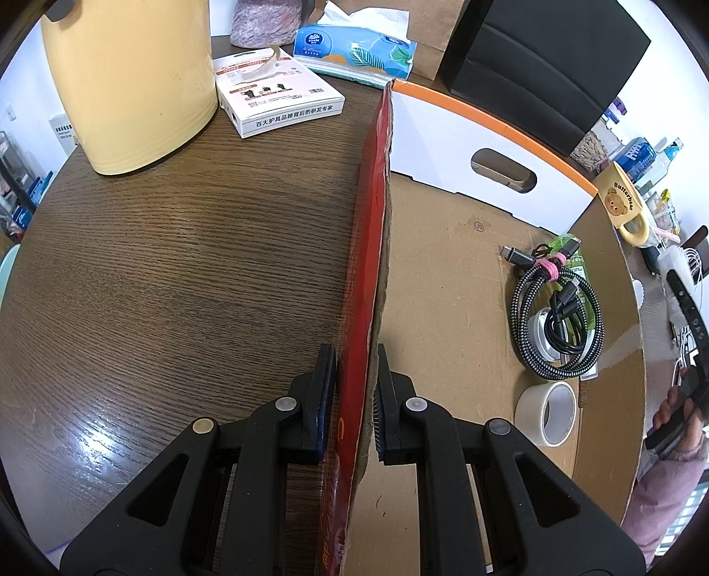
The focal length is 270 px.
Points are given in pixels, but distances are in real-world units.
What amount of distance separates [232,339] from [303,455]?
0.284 feet

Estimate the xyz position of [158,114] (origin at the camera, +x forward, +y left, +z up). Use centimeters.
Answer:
(13.3, 14.0, 12.1)

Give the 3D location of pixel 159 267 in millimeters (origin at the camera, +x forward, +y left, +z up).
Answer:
(137, 118, 9)

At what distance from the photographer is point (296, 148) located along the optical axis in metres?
0.191

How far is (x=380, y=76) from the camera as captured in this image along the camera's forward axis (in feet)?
0.781

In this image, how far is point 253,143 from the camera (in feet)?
0.612

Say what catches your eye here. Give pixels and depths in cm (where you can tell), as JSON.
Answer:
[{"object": "yellow jug", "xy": [133, 84]}, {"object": "dark wood-grain tabletop", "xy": [177, 275], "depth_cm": 13.8}, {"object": "cardboard box", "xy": [442, 275], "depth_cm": 17.2}, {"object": "tissue pack", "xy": [354, 51], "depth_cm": 21.4}, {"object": "white carton", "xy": [274, 95], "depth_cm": 18.5}]

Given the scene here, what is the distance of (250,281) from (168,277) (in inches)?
2.08

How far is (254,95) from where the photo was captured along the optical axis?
0.181m

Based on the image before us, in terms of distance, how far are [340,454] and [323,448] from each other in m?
0.017

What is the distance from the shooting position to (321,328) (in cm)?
14.5

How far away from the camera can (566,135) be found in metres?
0.298

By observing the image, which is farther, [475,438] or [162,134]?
[162,134]

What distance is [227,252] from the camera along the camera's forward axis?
15.0 centimetres

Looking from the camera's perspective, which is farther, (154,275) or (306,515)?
(154,275)

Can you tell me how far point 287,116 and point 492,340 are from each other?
8.99 inches

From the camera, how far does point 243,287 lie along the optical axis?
0.145 meters

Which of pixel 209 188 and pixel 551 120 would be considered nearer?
pixel 209 188
